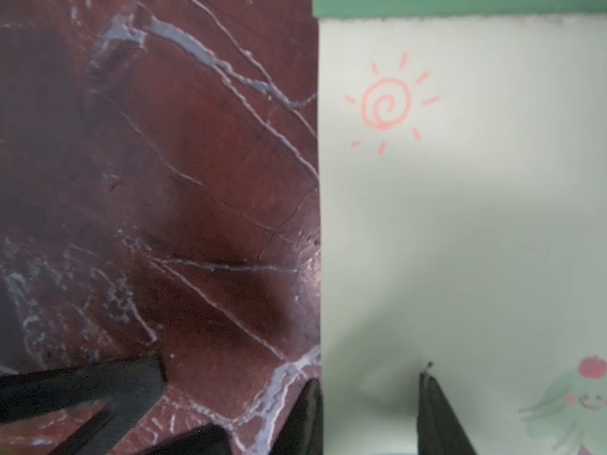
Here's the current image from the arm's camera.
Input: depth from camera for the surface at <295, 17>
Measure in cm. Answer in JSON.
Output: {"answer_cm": 9.5}
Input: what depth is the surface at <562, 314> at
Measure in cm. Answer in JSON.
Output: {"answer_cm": 7.9}
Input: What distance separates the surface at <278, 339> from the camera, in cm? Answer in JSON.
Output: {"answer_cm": 12.4}
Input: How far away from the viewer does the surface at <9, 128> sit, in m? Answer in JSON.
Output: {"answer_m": 0.135}
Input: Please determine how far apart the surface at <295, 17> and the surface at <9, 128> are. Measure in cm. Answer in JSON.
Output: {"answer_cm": 10.3}
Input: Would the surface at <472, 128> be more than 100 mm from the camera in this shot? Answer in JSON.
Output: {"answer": false}
